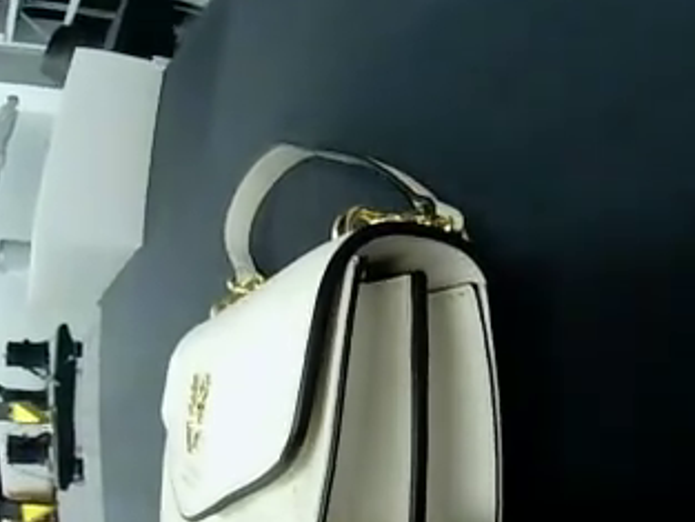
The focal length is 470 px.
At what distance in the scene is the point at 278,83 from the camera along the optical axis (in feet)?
1.052

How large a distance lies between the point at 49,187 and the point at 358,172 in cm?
45.4

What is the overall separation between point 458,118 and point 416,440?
5.05 inches

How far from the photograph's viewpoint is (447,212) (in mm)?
176

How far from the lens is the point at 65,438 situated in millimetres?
1543

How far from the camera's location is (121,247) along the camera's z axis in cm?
54.9

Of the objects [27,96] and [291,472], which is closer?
[291,472]

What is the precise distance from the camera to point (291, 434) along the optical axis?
0.341 ft

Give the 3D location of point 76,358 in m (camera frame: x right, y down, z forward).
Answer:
(-1.104, 0.353, 1.659)

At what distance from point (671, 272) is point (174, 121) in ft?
1.797

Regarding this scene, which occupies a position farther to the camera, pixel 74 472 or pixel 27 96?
pixel 27 96

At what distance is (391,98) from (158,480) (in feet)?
1.307

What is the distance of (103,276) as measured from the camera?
0.656m

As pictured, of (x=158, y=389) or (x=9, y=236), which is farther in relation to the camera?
(x=9, y=236)

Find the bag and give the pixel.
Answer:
(336,403)

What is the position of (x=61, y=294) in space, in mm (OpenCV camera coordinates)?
(-486, 34, 698)

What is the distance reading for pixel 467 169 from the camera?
0.578ft

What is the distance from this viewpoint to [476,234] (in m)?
0.167
